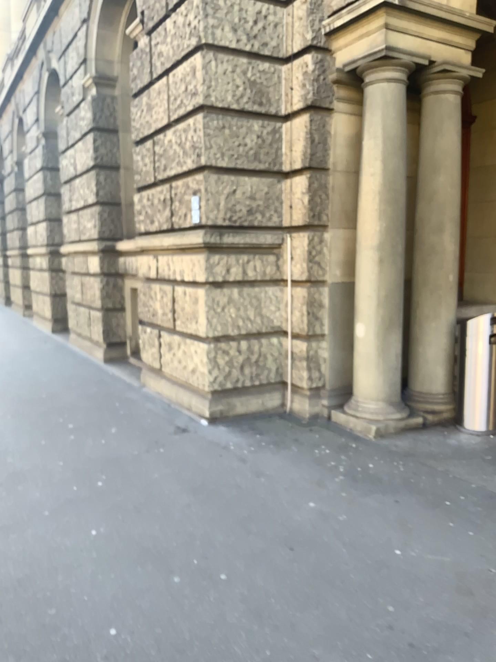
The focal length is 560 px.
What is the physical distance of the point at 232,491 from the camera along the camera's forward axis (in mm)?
3637

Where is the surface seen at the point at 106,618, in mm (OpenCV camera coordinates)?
(-599, 1250, 2365)

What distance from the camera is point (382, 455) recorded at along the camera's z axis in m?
4.24

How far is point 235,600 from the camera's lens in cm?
250

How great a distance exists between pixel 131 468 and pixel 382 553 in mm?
1901

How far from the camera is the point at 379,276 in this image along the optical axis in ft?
15.4

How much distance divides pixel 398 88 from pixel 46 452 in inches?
160

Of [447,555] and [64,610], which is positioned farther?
[447,555]

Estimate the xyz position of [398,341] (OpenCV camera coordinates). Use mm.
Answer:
(1342, 157, 4949)

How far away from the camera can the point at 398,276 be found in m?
4.78

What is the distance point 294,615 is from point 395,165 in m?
3.57

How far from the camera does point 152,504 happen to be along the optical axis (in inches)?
135

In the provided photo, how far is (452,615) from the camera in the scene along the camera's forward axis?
2398mm

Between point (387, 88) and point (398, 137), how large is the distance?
0.40 meters

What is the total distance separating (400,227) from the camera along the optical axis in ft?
15.7

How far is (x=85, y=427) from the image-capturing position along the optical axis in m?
4.88

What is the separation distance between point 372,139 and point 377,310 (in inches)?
55.7

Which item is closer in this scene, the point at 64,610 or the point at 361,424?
the point at 64,610

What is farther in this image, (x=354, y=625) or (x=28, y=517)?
(x=28, y=517)

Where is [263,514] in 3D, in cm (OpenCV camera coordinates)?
(10, 114, 331)

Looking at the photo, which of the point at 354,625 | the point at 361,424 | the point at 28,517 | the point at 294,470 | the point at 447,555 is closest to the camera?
the point at 354,625

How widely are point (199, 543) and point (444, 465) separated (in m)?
1.98

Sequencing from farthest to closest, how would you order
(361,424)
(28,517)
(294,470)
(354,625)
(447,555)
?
1. (361,424)
2. (294,470)
3. (28,517)
4. (447,555)
5. (354,625)
